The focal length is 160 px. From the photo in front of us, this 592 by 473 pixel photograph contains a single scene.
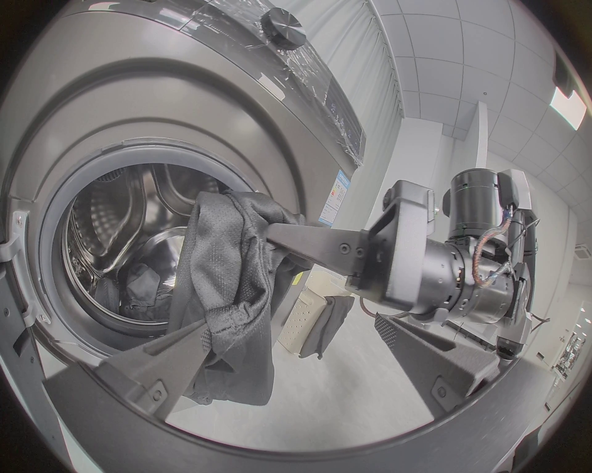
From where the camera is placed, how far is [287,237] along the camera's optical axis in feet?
0.347

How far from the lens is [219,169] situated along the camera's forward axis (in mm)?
147

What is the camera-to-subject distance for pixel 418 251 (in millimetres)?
55

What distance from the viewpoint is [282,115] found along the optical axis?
16.1 cm

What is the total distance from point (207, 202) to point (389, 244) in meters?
0.101

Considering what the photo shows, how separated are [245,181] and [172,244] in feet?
1.229

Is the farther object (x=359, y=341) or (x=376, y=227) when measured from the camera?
(x=359, y=341)

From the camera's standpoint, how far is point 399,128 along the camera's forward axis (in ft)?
6.883

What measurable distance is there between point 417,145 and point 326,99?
2.877 meters

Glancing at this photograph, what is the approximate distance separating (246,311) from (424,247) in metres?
0.095

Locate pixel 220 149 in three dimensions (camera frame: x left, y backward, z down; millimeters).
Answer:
(78, -145, -90)

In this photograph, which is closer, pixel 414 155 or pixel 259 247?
pixel 259 247

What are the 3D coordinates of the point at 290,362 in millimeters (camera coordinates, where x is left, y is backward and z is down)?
(22, -588, 555)

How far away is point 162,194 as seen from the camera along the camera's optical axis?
0.309 metres

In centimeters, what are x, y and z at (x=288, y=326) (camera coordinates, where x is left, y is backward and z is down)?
(3.4, -64.8, 40.0)

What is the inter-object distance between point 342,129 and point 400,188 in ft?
0.628

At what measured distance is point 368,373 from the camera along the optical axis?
2.048 feet

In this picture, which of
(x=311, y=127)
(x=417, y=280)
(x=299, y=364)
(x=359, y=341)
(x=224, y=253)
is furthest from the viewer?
(x=359, y=341)

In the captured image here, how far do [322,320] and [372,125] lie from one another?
1.842m

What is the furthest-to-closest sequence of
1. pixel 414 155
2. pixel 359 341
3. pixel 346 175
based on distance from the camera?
pixel 414 155 → pixel 359 341 → pixel 346 175

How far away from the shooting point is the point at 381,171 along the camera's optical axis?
2.031 metres

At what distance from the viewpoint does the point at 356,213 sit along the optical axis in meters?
1.931

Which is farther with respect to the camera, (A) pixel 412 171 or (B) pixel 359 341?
(A) pixel 412 171
